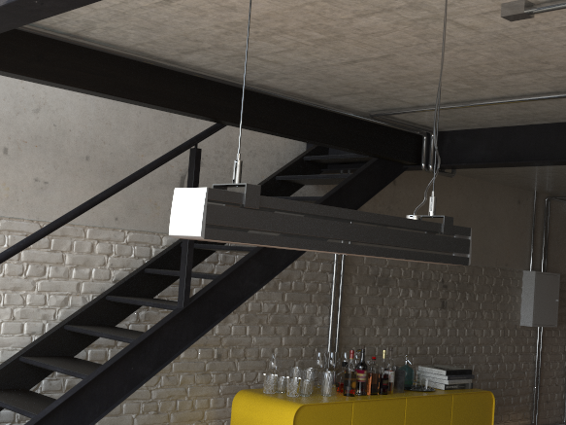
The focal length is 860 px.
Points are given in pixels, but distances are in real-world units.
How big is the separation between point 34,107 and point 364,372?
274 centimetres

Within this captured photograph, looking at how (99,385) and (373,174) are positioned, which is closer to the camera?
(99,385)

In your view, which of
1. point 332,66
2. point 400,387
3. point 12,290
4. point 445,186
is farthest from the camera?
point 445,186

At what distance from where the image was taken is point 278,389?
552 cm

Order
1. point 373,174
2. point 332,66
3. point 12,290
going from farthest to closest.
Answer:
point 373,174
point 12,290
point 332,66

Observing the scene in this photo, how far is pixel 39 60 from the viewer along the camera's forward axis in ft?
11.4

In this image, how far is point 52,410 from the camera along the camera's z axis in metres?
3.68

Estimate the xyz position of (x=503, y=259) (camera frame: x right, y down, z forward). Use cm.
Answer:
(200, 42, 793)

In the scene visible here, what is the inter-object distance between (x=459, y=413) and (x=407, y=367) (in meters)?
0.50

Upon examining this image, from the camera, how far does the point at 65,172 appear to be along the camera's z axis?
15.5 ft

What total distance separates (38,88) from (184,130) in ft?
3.38

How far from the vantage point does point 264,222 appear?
2.08 m

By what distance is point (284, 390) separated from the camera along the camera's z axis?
5.53 meters

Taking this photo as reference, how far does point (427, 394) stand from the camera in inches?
239

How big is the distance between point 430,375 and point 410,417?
642mm

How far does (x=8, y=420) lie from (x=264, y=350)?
190 centimetres

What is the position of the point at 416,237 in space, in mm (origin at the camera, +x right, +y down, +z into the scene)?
(383, 73, 2505)

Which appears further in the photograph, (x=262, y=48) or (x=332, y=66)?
(x=332, y=66)

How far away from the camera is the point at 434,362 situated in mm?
7205

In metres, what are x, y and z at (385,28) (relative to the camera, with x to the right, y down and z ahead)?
(0.38, -0.67, 3.18)

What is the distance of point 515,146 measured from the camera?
494 cm

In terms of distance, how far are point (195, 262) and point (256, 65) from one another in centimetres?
160

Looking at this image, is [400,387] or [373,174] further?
[400,387]
